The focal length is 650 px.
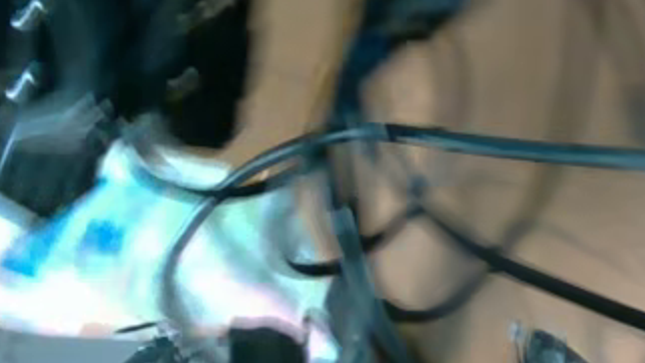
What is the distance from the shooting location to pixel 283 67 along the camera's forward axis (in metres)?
1.012

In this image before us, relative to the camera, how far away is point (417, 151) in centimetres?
67.0

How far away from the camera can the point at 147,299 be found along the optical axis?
1.137 metres

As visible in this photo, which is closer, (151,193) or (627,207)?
(627,207)

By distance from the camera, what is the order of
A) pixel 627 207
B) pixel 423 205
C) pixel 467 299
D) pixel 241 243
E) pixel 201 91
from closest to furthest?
pixel 201 91 < pixel 627 207 < pixel 467 299 < pixel 423 205 < pixel 241 243

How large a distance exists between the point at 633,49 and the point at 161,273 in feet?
2.935

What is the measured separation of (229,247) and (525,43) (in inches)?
28.81

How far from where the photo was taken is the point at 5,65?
209mm

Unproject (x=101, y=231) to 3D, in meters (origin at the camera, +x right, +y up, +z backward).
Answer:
(-0.361, -0.081, -1.072)

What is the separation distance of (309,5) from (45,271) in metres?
0.609

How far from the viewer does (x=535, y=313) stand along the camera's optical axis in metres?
0.443

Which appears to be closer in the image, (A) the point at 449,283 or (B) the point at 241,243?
(A) the point at 449,283

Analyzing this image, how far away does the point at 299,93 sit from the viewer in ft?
3.391

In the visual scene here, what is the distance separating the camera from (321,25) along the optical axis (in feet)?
3.260

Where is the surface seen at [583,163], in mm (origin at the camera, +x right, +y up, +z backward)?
(174, 12, -428)

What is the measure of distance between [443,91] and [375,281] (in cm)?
21.3

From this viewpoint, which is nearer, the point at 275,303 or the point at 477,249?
the point at 477,249

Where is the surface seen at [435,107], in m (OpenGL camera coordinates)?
(0.115, 0.075, -0.653)

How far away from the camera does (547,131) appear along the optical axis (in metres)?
0.473

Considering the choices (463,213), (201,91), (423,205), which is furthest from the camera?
(423,205)

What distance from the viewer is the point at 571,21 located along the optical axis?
0.471 m

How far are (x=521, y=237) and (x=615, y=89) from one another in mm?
126

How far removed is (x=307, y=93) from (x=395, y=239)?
42.8cm
